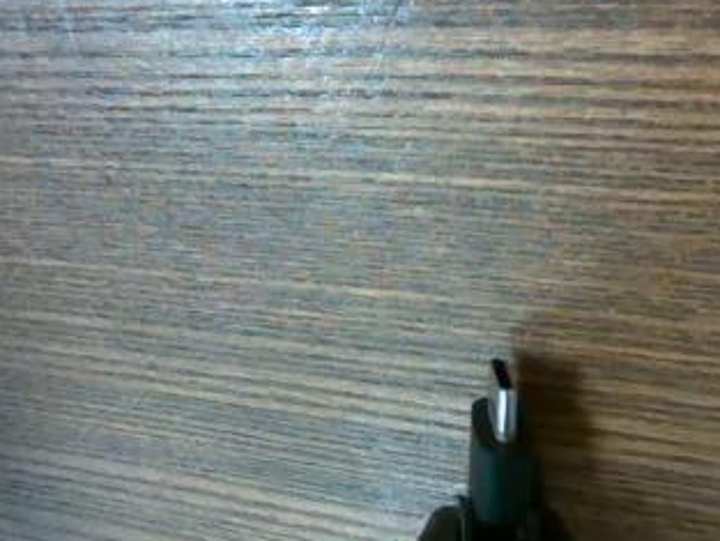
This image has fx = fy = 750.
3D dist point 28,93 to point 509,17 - 6.8 centimetres
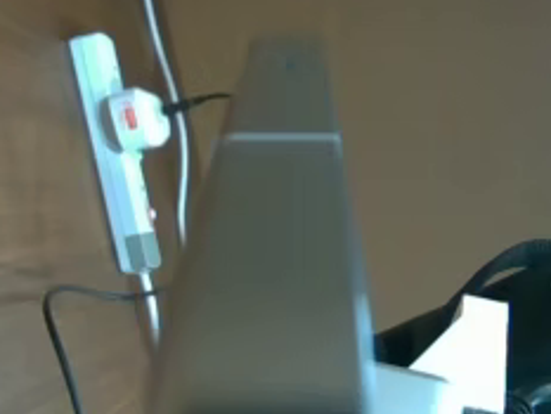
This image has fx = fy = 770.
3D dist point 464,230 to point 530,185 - 10.4 centimetres
